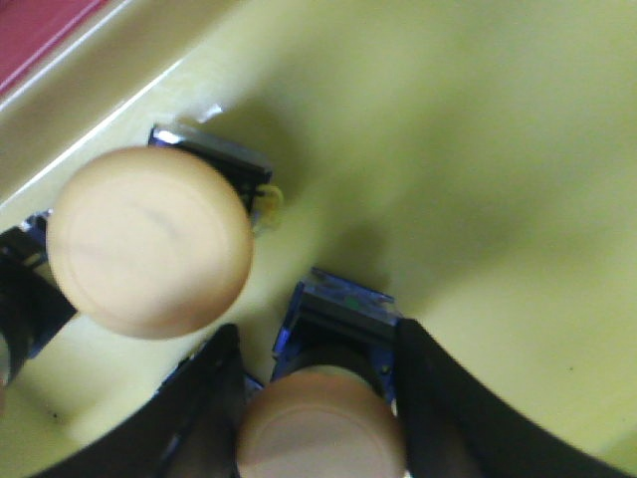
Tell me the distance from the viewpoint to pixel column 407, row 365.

9.9 centimeters

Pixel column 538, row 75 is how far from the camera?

16.2 centimeters

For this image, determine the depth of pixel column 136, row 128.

16.1 centimeters

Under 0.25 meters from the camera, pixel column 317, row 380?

yes

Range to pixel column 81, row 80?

14.0 centimeters

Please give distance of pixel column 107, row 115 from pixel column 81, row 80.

2.0 centimeters

